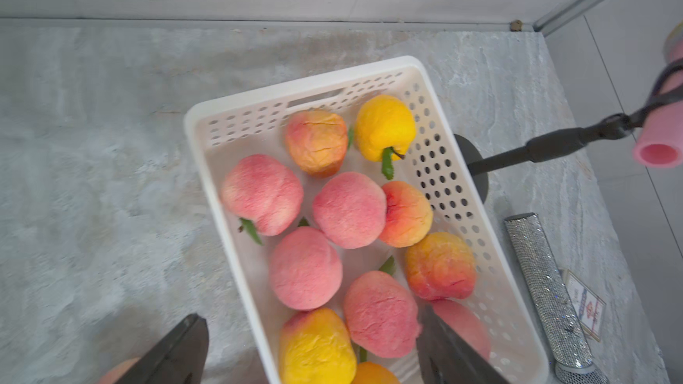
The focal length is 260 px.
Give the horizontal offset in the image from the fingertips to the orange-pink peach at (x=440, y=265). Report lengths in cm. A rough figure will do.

right by 13

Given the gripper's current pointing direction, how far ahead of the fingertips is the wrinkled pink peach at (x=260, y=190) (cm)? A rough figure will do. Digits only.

13

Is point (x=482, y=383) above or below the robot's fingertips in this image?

below

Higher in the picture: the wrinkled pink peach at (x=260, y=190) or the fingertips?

the wrinkled pink peach at (x=260, y=190)

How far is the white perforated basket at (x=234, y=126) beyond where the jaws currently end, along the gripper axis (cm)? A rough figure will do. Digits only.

17

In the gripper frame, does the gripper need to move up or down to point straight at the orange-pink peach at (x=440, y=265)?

down

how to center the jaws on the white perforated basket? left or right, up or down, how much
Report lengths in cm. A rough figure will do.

left by 8, up by 1

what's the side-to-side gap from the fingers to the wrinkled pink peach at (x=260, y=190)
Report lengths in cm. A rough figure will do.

left by 5

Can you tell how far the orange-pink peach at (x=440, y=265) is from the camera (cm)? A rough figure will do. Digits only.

27

